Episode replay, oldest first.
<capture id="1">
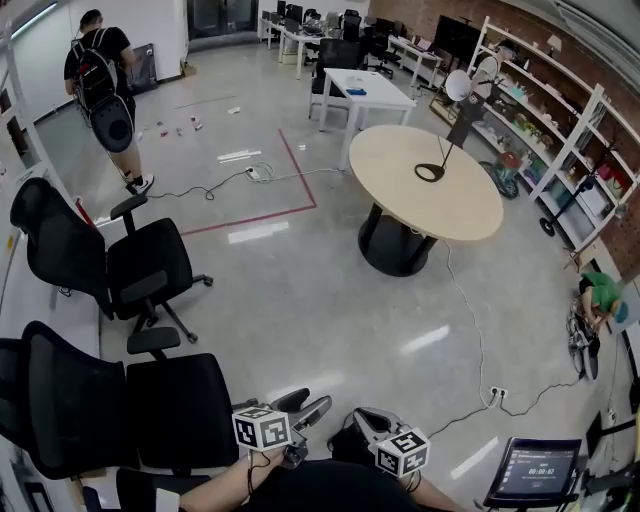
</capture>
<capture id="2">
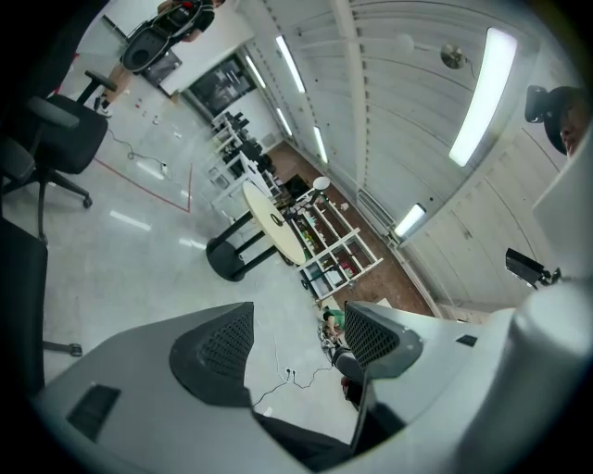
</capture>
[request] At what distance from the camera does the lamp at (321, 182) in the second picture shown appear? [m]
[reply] 1.22 m
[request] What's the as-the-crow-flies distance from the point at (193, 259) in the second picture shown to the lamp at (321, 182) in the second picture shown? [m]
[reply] 1.34 m
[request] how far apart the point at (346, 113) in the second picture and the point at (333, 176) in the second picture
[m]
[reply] 2.82 m
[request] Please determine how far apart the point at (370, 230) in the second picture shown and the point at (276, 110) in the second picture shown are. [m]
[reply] 5.41 m
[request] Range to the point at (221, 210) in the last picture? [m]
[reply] 2.00 m
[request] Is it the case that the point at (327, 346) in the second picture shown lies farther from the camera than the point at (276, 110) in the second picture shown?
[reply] nope
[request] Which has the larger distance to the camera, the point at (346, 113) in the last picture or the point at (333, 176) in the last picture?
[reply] the point at (333, 176) in the last picture
